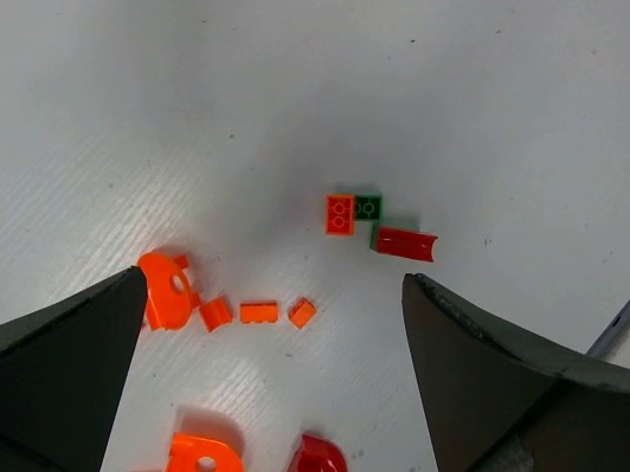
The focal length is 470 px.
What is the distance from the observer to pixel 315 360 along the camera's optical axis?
0.989 feet

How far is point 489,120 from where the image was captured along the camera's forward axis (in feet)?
1.00

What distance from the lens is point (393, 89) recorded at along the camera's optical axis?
0.961ft

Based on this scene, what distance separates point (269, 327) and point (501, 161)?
0.19 meters

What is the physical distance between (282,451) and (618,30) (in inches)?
14.08

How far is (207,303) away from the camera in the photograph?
286 millimetres

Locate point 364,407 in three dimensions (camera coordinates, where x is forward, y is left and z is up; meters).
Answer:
(0.310, -0.032, -0.113)

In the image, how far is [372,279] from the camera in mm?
303

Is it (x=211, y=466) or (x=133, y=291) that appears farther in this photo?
(x=211, y=466)

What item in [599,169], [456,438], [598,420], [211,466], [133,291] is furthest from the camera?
[599,169]

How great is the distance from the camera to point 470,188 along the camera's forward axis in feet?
1.01

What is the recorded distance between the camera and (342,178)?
11.53 inches

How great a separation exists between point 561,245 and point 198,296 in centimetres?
24.4

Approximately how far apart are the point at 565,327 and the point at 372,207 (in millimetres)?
167

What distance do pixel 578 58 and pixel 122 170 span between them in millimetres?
303

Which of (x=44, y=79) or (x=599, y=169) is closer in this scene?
(x=44, y=79)

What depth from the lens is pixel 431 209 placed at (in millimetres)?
304

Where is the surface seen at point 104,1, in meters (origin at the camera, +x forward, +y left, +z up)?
(0.260, 0.123, 0.138)

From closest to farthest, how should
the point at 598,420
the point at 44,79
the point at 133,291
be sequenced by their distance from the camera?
the point at 598,420 → the point at 133,291 → the point at 44,79

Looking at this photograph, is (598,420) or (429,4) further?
(429,4)

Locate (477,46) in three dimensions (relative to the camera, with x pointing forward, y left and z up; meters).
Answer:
(0.299, -0.105, 0.122)

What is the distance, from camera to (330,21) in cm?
28.3

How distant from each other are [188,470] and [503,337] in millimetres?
251
